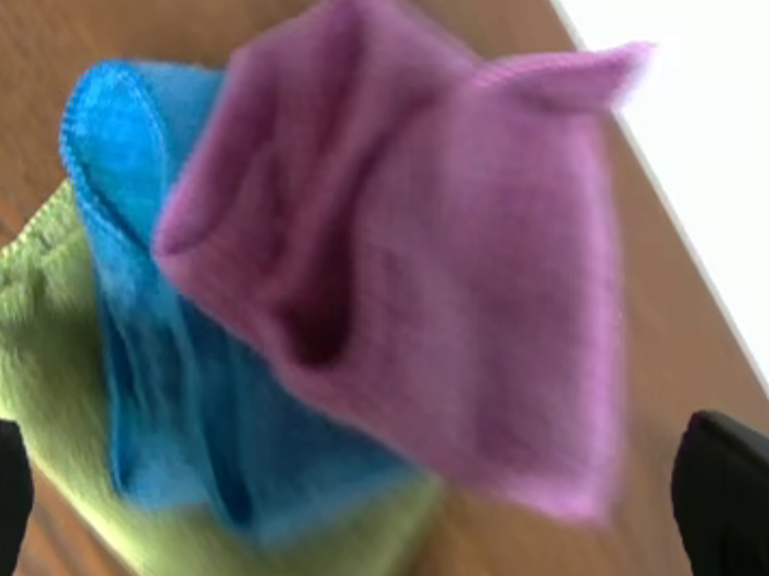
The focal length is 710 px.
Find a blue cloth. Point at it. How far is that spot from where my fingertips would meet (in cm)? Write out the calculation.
Where the fingertips would meet: pixel (332, 449), depth ~ 9.5 cm
Blue cloth: pixel (226, 447), depth ~ 17.1 cm
Ahead = object depth - fingertip depth = 17.1 - 9.5 = 7.6 cm
Right of the fingertips ~ -2.7 cm
Down from the fingertips ~ 2.6 cm
Straight-line distance = sqrt(ahead**2 + right**2 + down**2) = sqrt(7.6**2 + (-2.7)**2 + 2.6**2) = 8.5 cm
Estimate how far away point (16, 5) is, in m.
0.221
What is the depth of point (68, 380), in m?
0.172
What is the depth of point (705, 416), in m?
0.090
